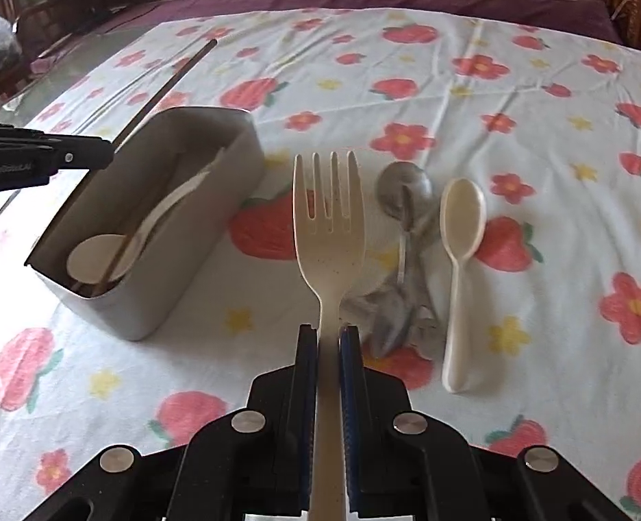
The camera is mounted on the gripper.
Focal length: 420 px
If I'm looking through this camera, how far away is the cream plastic fork @ (x=329, y=240)? (in millimeters)
147
Give me the depth of the counter @ (x=570, y=131). (in millimeters)
342
how far is it the cream plastic fork @ (x=329, y=240) to the spot at (x=136, y=395)
(in millimeters)
188
Find the depth of the spot at (x=418, y=422). (in millimeters)
79
the depth at the spot at (x=486, y=101)? (in millimeters)
390
Find the depth of the spot at (x=426, y=145). (in millimeters)
358
